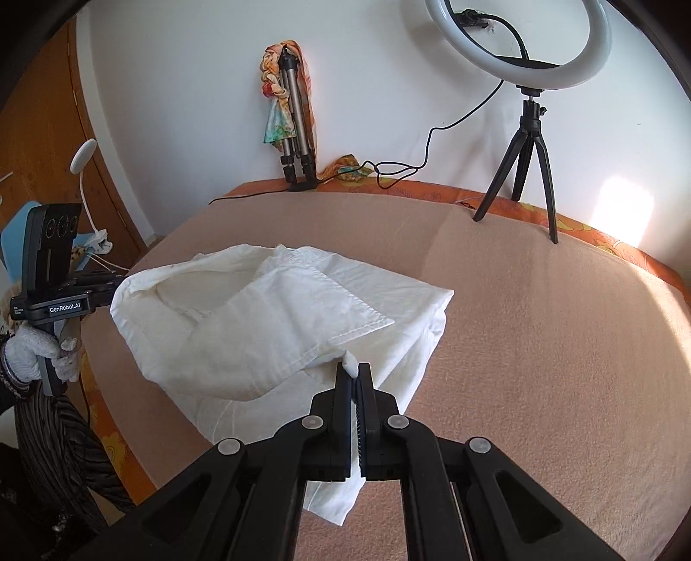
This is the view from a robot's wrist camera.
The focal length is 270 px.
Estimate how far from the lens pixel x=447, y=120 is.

36.4 centimeters.

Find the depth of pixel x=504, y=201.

37.7 centimeters.

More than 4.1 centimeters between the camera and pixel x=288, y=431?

Yes.

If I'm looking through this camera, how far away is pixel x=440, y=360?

19.8 centimeters.

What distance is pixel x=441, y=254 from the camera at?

29.0 centimeters.

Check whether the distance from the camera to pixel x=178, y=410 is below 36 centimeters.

Yes.

